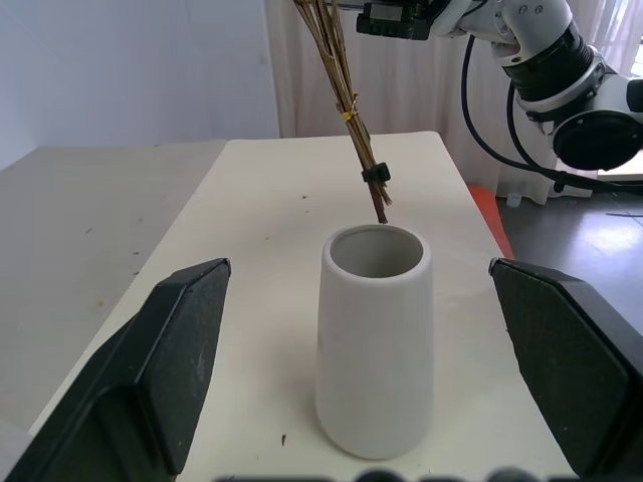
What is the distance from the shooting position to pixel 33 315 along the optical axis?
0.375 metres

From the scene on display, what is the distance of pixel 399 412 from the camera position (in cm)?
23.0

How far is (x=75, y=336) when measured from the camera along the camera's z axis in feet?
1.147

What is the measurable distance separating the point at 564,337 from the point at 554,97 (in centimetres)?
32.5

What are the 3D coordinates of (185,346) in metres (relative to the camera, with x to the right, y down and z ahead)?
(-0.025, 0.019, 0.072)

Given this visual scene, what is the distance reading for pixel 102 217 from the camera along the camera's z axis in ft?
1.718

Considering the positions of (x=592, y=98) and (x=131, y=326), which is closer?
(x=131, y=326)

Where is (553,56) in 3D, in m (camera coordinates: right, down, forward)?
(0.181, -0.147, 0.305)

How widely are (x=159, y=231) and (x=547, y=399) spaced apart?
480 millimetres

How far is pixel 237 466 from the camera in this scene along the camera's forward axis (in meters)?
0.252

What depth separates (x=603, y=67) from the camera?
31.9cm

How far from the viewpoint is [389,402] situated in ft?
0.732

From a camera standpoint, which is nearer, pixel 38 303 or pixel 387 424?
pixel 387 424

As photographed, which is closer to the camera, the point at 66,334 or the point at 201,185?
the point at 66,334

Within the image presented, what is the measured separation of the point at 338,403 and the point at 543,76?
0.298 m

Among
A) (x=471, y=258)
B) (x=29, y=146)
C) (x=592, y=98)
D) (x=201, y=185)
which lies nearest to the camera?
(x=592, y=98)

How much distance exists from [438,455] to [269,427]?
0.112m

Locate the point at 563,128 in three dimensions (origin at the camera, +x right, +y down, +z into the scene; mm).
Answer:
(205, -99, 332)

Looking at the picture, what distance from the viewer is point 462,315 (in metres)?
0.342

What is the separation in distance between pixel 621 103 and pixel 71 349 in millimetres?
497

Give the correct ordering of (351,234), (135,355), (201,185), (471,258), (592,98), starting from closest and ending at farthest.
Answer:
(135,355), (351,234), (592,98), (471,258), (201,185)

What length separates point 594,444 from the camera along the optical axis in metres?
0.066

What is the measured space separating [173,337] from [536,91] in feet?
1.189
